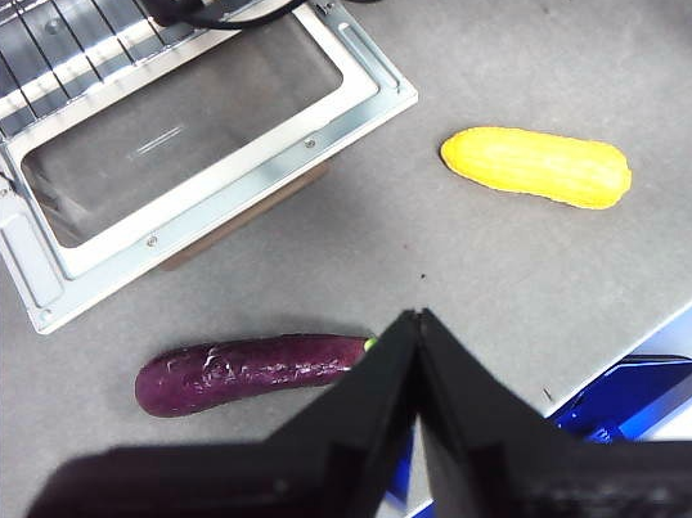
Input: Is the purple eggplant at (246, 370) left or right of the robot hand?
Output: left
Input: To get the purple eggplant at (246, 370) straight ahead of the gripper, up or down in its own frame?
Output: down
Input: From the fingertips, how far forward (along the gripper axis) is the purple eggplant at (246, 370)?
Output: about 20.1 cm
